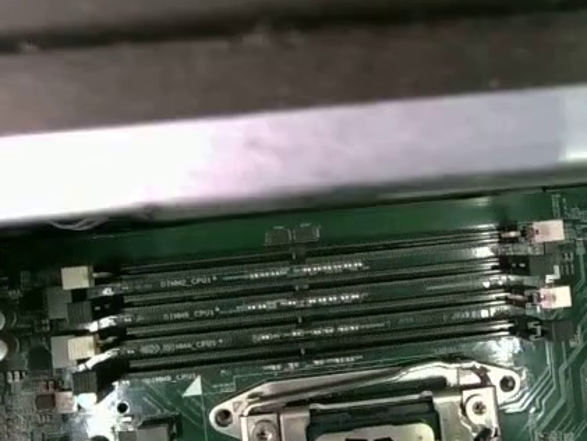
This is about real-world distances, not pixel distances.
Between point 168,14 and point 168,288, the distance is 0.153 meters.
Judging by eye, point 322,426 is 0.175 meters from the camera.
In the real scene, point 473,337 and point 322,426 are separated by 0.057 meters, point to point.
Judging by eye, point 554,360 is 0.179 meters from the camera.
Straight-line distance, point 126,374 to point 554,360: 0.140 meters.
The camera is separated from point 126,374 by 0.176 meters.
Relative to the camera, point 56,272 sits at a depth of 0.181 meters.
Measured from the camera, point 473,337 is 0.177 meters away.
